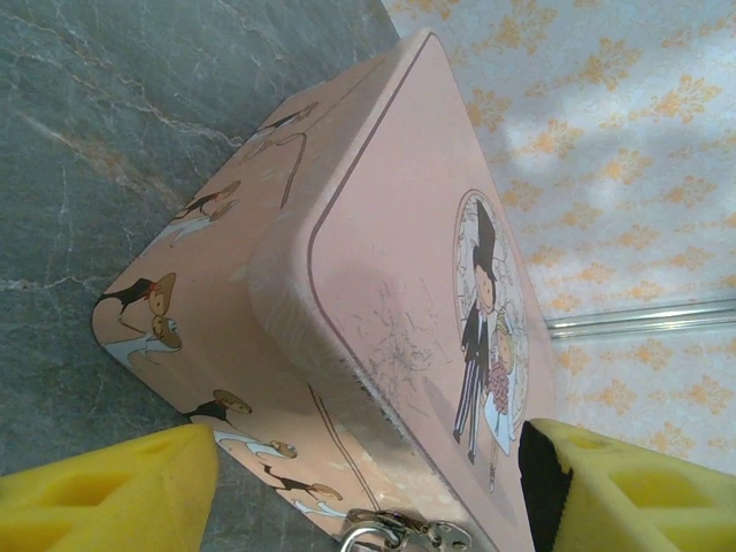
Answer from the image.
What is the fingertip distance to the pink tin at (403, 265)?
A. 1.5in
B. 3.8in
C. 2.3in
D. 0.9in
C
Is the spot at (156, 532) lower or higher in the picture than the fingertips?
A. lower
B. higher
A
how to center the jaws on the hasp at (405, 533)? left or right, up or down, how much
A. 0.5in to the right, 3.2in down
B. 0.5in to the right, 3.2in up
A
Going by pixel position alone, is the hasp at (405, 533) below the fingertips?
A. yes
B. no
A
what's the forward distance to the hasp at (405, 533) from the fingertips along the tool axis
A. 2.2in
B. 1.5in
B
